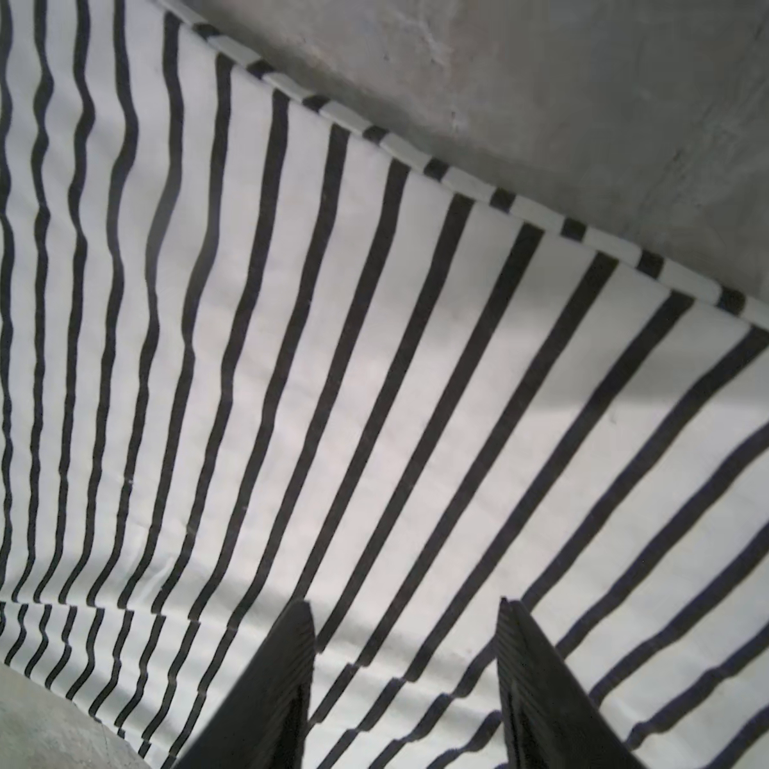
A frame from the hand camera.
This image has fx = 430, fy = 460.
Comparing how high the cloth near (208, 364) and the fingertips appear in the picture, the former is higher.
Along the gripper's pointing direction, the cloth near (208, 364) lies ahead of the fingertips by 84 mm.
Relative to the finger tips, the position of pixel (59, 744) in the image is lower.
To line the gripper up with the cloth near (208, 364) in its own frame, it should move 69 mm left and 20 mm up.
